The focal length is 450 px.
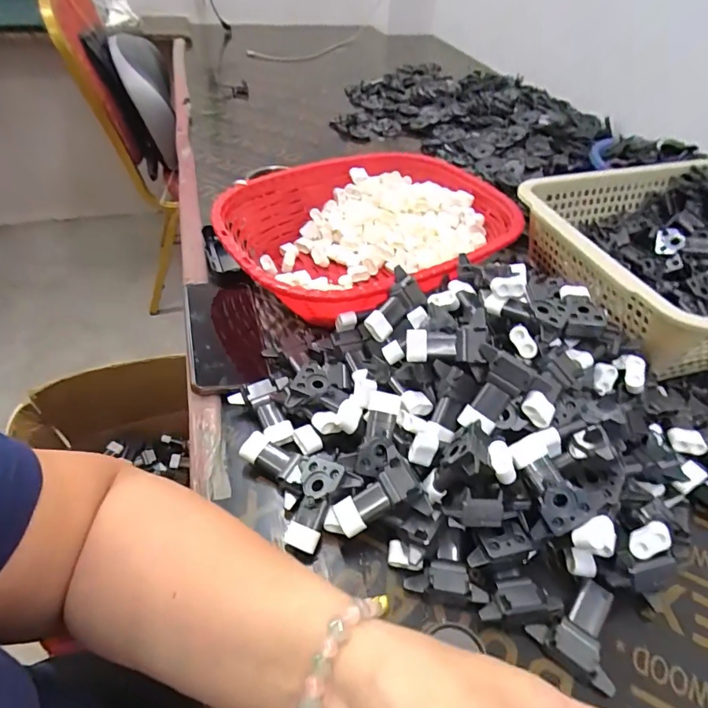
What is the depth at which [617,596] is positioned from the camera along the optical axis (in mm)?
332

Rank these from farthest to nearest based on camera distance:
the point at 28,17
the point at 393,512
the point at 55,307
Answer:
the point at 55,307 > the point at 28,17 > the point at 393,512

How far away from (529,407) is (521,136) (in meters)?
0.699

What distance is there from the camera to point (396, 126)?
0.946 metres

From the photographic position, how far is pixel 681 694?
0.966ft

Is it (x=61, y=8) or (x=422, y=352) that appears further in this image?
(x=61, y=8)

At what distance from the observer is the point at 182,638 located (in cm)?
23.9

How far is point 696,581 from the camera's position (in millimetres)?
343

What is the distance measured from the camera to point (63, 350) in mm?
1473

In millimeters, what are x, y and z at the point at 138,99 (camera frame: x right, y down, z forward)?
(-577, -680, 1211)

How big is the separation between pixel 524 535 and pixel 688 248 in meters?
0.460

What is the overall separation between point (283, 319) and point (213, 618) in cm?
34.2

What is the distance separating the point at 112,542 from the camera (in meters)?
0.272

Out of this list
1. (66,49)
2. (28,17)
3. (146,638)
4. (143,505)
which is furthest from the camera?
(28,17)

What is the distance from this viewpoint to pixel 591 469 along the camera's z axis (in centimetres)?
33.8

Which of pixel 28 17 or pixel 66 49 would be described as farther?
pixel 28 17

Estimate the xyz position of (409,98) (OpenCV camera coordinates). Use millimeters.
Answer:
(124, -572, 1015)

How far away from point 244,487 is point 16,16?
162.2 centimetres

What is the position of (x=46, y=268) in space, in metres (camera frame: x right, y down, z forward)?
(-1.072, -0.297, 1.577)

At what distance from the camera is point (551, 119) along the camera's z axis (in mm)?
843

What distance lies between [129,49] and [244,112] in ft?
1.475

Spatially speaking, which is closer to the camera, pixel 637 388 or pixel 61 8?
pixel 637 388

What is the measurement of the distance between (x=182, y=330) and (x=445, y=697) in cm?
148.6
